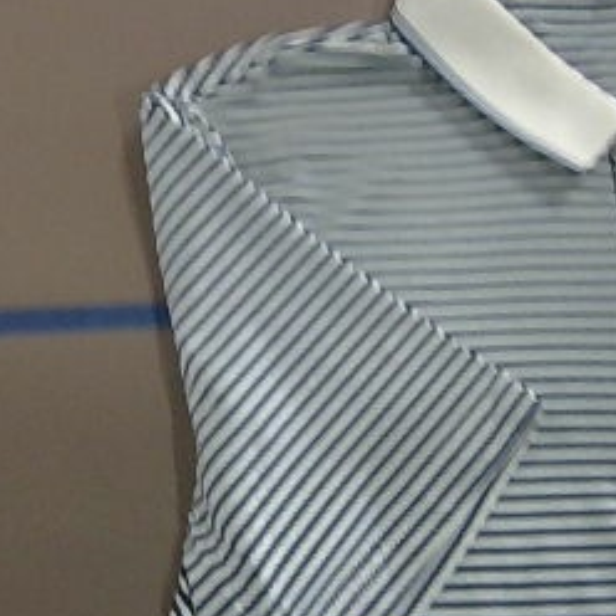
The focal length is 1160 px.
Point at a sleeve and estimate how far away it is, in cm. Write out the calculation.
Position in the image: (358, 438)
Endpoints: (195, 431), (534, 401)
Size in pixels = √((534 − 195)² + (431 − 401)²) = 340 px
Actual size ≈ 13.1 cm
Distance = focal length × actual size ÷ size in pixels = 1160 × 13.1 ÷ 340 = 44.7 cm
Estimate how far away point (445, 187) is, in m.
0.470
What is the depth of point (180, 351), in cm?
44.1
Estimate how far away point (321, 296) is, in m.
0.452
